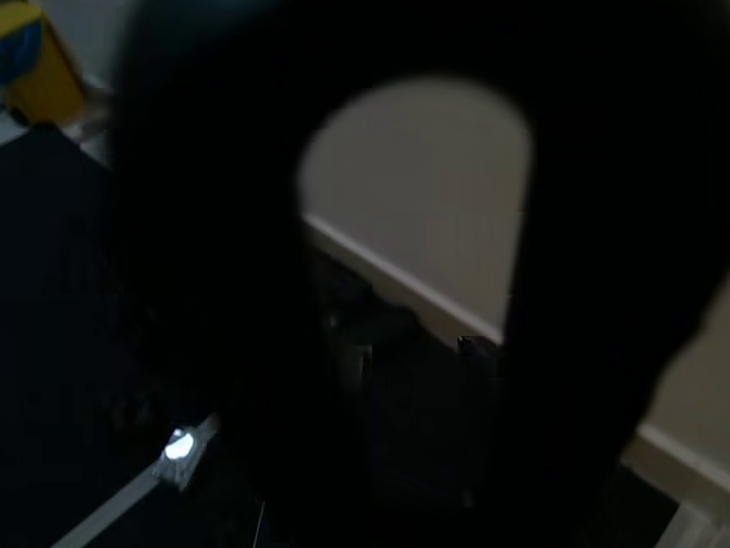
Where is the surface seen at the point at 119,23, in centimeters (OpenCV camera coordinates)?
(-48.3, -49.2, 103.0)

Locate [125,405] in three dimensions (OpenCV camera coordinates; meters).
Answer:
(-0.348, 0.190, 0.771)

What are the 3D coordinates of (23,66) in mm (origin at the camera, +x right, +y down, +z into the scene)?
(-880, -536, 1359)

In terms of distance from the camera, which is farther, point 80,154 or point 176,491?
point 80,154

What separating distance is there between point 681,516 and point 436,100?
565 mm

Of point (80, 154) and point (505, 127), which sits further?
point (80, 154)

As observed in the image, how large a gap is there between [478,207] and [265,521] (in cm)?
55.6

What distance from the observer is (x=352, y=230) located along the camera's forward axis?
86.7 cm

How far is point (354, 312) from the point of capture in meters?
0.88

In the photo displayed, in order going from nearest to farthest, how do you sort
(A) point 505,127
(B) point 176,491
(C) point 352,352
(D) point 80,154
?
(C) point 352,352 → (A) point 505,127 → (B) point 176,491 → (D) point 80,154

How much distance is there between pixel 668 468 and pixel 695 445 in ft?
0.18

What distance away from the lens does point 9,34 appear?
1.31 m

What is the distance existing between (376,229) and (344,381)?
28.09 inches

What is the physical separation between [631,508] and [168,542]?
1.910 feet

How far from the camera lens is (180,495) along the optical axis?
28.39 inches

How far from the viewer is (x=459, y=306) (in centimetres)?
76.4

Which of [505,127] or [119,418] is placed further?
[119,418]

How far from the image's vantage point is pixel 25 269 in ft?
3.52

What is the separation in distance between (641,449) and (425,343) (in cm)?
32.8

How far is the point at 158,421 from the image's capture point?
78.0 centimetres

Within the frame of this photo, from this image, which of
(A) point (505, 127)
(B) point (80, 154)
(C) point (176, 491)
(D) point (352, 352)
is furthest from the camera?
(B) point (80, 154)

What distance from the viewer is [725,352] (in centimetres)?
46.2

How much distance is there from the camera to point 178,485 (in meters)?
0.72
